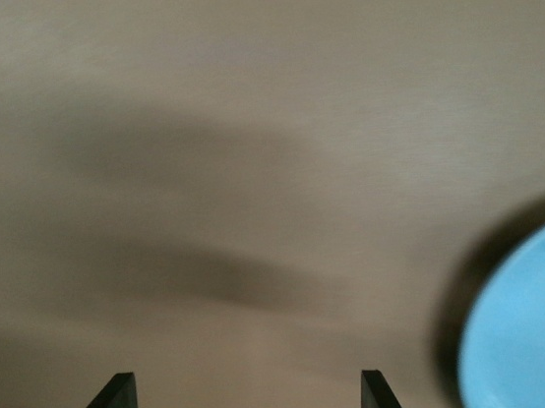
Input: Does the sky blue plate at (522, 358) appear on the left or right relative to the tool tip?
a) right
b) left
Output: a
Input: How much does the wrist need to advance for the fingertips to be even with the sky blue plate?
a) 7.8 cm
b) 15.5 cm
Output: a
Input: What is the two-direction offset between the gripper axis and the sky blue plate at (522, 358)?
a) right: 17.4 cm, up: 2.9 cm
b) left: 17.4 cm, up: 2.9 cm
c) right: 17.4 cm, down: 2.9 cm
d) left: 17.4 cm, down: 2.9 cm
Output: c
